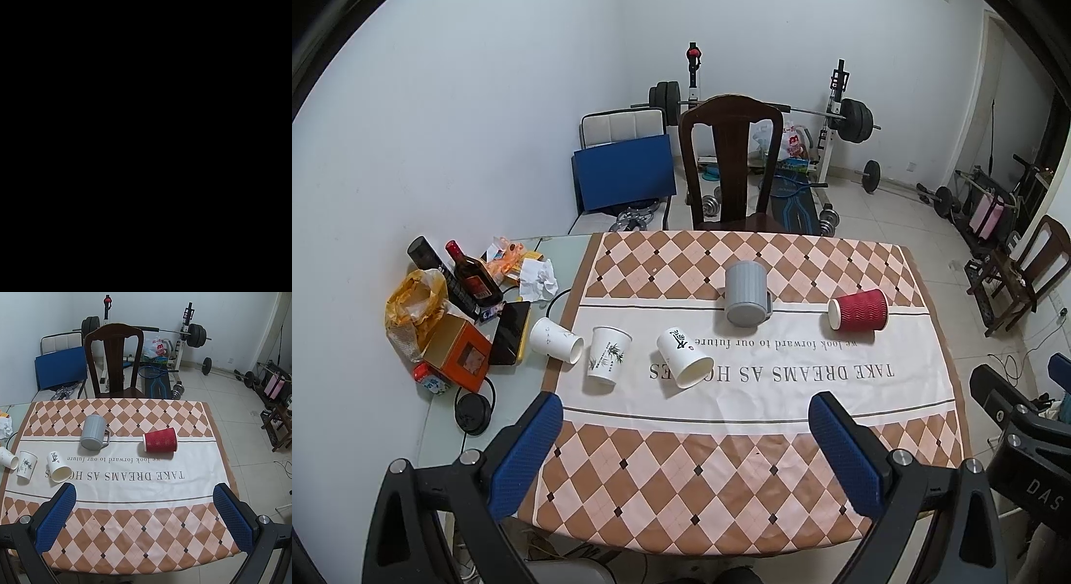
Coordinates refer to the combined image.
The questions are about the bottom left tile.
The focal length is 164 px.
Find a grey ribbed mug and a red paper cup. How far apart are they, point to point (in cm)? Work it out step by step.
Grey ribbed mug: pixel (93, 434), depth ~ 53.5 cm
Red paper cup: pixel (160, 440), depth ~ 55.5 cm
Difference across the image ~ 22.8 cm
Depth difference = 55.5 - 53.5 = 2.0 cm
Total distance = sqrt(difference across the image**2 + depth difference**2) = sqrt(22.8**2 + 2.0**2) = 22.9 cm
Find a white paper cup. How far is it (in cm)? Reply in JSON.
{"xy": [57, 467], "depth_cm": 45.8}
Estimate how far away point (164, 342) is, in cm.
205.9
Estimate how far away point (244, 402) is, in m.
2.14
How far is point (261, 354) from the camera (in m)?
2.13
